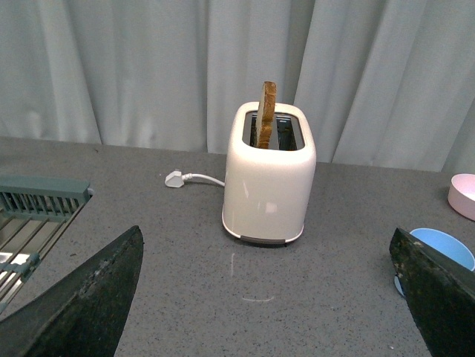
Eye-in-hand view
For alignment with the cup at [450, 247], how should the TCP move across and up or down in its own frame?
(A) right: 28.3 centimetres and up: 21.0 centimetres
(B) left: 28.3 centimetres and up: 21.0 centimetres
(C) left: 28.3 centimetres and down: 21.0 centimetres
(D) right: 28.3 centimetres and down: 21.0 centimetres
D
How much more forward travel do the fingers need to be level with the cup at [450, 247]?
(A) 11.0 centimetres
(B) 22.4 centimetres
B
